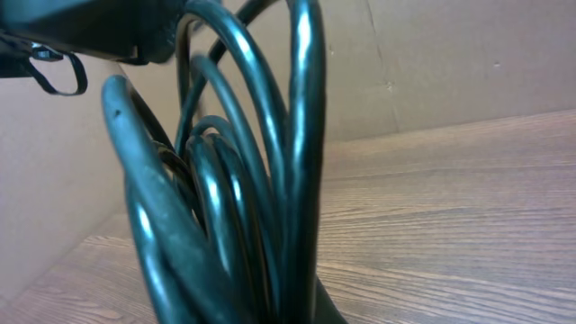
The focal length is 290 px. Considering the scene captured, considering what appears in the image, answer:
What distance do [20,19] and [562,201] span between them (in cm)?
56.1

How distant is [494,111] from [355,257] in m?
0.419

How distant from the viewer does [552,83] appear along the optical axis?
512 mm

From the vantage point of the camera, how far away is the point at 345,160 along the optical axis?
669mm

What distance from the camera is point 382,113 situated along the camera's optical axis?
67.7cm

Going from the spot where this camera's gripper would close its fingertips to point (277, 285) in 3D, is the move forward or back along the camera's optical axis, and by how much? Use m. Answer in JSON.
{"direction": "back", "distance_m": 0.021}

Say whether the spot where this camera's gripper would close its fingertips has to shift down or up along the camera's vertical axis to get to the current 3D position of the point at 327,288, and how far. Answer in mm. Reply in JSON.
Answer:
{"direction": "down", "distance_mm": 145}

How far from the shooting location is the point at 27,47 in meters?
0.213

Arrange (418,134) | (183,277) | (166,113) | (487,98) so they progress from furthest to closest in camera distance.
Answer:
(166,113)
(418,134)
(487,98)
(183,277)

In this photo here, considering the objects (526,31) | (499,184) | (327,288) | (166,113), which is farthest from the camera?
(166,113)

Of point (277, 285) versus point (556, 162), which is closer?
point (277, 285)

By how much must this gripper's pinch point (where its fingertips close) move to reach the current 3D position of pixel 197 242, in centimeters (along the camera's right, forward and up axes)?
(-2.0, -2.9, 1.6)

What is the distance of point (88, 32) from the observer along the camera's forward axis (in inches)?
7.22

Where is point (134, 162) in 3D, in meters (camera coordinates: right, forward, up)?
(-0.037, 0.071, 0.000)

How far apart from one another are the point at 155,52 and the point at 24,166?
2.766ft

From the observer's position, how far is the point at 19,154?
0.788 meters

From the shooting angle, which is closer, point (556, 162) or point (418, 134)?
point (556, 162)

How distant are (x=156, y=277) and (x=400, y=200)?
486 mm

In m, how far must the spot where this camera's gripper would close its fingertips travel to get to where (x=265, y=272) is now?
0.019

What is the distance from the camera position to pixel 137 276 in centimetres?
61.0

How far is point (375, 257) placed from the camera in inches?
16.49

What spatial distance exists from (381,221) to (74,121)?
932mm

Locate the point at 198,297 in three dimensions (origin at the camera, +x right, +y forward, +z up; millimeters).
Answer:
(-19, 62, -29)

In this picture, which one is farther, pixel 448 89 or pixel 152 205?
pixel 448 89

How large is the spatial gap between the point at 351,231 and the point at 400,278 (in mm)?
116

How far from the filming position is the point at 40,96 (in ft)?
2.709

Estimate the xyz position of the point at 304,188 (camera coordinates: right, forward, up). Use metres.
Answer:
(0.005, 0.070, -0.007)
